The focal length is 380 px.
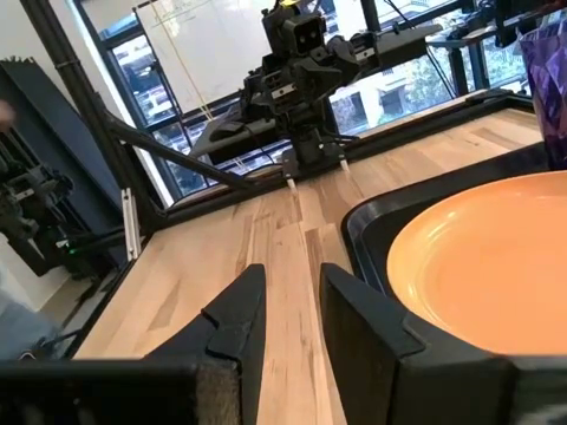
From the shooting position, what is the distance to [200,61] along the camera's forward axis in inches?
127.70

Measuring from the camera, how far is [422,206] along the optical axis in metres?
0.503

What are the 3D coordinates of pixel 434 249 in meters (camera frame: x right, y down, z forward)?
(0.152, 0.038, 0.398)

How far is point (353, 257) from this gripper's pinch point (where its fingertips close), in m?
0.322

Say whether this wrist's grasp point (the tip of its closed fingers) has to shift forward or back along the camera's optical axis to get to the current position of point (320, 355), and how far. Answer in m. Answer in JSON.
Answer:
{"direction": "forward", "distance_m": 0.229}

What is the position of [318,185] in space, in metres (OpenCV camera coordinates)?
(0.063, -0.049, 0.714)

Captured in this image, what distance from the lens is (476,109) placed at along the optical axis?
0.734 meters

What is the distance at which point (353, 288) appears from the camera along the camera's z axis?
8.8cm

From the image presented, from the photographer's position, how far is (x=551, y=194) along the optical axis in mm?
397

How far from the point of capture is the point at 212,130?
1286mm

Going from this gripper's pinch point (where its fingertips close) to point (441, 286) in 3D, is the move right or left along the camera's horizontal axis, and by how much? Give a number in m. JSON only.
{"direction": "right", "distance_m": 0.139}

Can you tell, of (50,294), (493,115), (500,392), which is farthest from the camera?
(50,294)

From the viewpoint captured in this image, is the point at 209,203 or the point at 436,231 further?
the point at 209,203

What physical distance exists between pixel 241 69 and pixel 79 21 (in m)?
1.566

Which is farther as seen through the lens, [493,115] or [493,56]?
[493,56]

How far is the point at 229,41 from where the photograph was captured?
10.304ft

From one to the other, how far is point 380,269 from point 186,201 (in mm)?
554

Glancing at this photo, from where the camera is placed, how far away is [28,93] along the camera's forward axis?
268.4cm

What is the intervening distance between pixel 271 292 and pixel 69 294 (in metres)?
3.036

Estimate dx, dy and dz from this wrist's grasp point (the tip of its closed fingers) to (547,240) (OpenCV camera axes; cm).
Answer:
(23.9, 0.7, 25.6)

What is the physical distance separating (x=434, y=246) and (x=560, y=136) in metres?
0.173

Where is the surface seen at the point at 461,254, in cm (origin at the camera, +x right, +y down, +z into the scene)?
(17.5, 4.1, 38.8)

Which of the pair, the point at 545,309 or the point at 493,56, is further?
the point at 493,56

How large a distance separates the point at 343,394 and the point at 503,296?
287 millimetres

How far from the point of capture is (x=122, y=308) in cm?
53.7

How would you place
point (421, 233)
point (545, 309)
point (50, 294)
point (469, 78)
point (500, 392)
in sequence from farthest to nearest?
point (469, 78) → point (50, 294) → point (421, 233) → point (545, 309) → point (500, 392)

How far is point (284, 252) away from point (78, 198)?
2.746m
